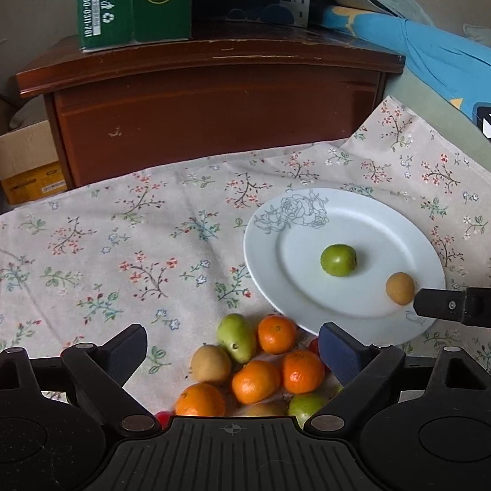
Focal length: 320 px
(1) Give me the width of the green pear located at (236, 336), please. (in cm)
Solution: approximately 3.4 centimetres
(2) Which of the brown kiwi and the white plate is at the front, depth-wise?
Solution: the brown kiwi
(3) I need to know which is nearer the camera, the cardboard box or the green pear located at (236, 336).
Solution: the green pear
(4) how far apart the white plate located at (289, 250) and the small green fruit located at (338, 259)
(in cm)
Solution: approximately 4.9 centimetres
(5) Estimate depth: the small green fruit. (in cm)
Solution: approximately 27.2 centimetres
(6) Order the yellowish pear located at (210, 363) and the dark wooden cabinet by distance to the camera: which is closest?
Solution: the yellowish pear
